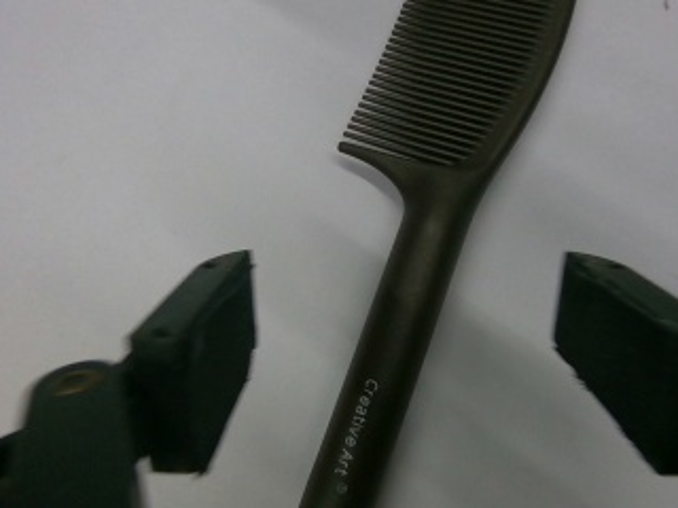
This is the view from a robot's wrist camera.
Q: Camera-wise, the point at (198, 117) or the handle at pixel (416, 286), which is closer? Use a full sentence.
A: Of the point at (198, 117) and the handle at pixel (416, 286), the one in front from the camera's view is the handle at pixel (416, 286).
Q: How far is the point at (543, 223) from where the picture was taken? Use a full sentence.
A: In camera coordinates, the point at (543, 223) has a depth of 136 millimetres.
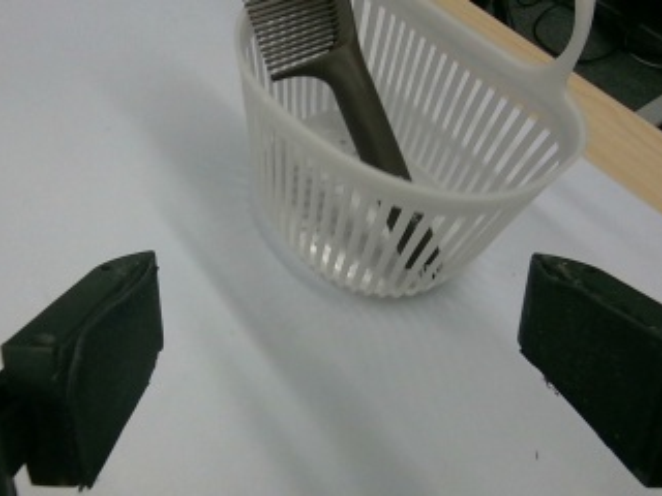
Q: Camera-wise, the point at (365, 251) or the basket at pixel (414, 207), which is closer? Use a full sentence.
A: Of the point at (365, 251) and the basket at pixel (414, 207), the one in front from the camera's view is the basket at pixel (414, 207).
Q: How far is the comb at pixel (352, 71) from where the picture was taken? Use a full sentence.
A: In camera coordinates, the comb at pixel (352, 71) has a depth of 179 millimetres.
